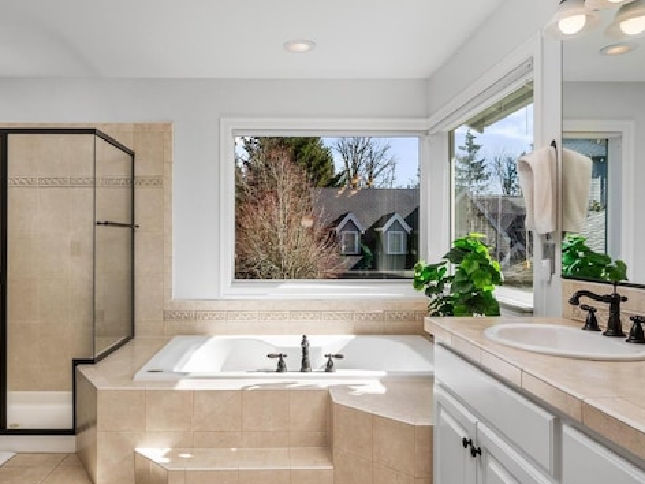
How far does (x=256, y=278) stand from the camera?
3852mm

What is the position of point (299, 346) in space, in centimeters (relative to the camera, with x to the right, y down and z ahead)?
(-16, 70, 348)

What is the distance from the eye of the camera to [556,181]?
6.83 ft

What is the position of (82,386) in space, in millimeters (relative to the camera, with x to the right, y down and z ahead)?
(-1325, 796, 2760)

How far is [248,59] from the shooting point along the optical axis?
3332 millimetres

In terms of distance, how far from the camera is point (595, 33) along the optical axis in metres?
1.87

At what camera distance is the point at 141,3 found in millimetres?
2515

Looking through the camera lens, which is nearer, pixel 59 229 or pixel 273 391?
pixel 273 391

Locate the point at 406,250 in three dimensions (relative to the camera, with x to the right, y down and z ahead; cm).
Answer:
(63, 7, 400)

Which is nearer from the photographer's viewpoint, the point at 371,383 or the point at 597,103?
the point at 597,103

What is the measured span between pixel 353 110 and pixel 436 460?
8.35ft

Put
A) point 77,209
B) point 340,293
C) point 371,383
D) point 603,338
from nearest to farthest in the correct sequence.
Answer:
point 603,338, point 371,383, point 77,209, point 340,293

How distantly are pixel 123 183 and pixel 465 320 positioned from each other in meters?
2.54

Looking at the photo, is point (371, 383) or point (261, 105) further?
point (261, 105)

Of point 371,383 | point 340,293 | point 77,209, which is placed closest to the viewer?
point 371,383

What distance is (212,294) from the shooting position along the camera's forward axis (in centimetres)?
371

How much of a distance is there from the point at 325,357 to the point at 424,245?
1.15 metres

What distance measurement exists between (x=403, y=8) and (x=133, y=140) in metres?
2.09

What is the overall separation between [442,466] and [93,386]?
1731 millimetres

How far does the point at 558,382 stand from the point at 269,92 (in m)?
3.07

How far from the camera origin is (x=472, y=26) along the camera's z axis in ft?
9.53

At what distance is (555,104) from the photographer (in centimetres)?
217

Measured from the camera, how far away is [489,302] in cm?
258
